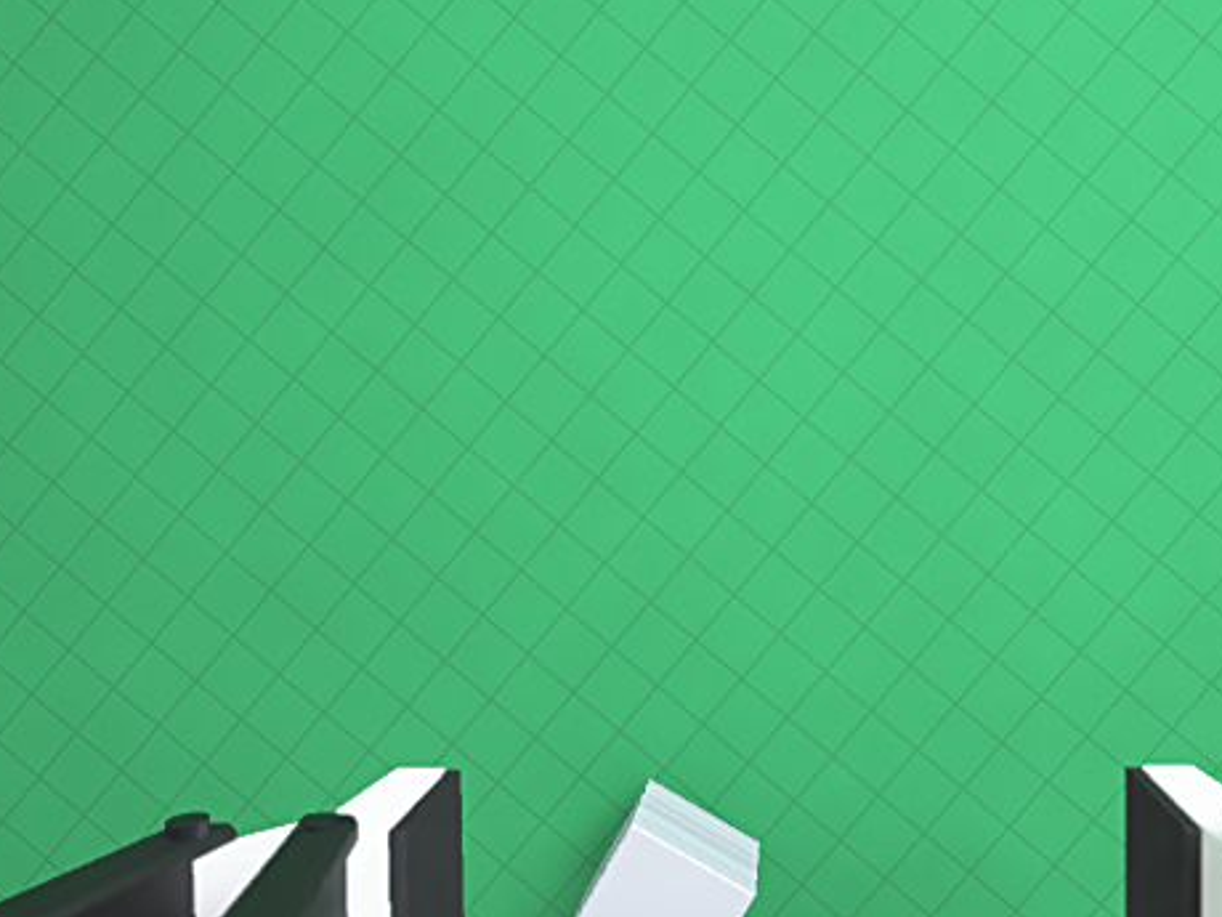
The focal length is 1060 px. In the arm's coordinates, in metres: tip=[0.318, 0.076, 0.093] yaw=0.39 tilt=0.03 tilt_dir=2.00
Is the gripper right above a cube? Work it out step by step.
Cube: at (665, 897)
Going straight down, the gripper lands at: (791, 732)
Gap right in the picture ~ -0.021 m
Gap up in the picture ~ -0.022 m
Picture right, in the arm's axes = (cos(yaw), sin(yaw)) = (cos(0.39), sin(0.39)) = (0.925, 0.380)
Picture up, in the arm's axes = (-sin(yaw), cos(yaw)) = (-0.380, 0.925)
Move = gap right * picture right + gap up * picture up = -0.021 * (0.925, 0.380) + (-0.022) * (-0.380, 0.925) = (-0.011, -0.028) m
Target = tip + move = (0.318, 0.076) + (-0.011, -0.028) = (0.307, 0.048) m
Length of the move = sqrt((-0.011)**2 + (-0.028)**2) = 0.030 m
Lined up (within 0.02 m)? 0.030 >= 0.02, so no
